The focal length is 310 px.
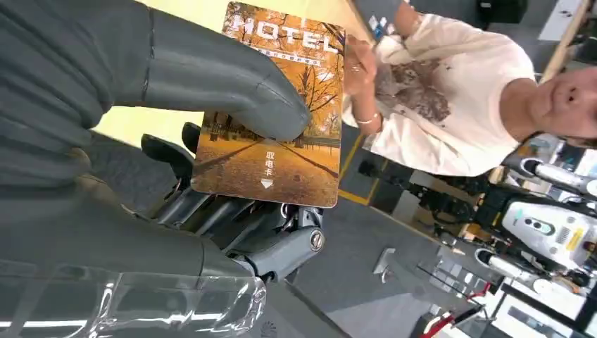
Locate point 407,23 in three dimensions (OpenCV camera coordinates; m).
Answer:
(0.335, -0.457, 0.936)

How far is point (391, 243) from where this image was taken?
11.202 feet

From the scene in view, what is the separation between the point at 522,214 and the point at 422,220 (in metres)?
0.64

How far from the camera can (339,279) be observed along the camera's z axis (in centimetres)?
282.0

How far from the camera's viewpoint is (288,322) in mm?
1216

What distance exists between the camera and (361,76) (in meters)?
0.57

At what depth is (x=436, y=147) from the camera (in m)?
0.85

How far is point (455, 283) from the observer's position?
5.36 metres

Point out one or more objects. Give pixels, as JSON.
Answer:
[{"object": "orange hotel key card", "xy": [297, 167]}]

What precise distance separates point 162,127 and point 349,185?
2.00m

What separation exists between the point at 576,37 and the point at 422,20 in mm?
2467

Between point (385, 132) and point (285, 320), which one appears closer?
point (385, 132)

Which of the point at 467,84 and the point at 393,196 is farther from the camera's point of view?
the point at 393,196

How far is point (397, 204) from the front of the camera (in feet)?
10.10

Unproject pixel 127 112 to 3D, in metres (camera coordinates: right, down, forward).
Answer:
(-0.202, -0.069, 0.356)

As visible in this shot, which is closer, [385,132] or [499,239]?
[385,132]

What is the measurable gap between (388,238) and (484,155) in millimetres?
2602

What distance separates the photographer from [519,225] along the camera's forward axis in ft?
5.43
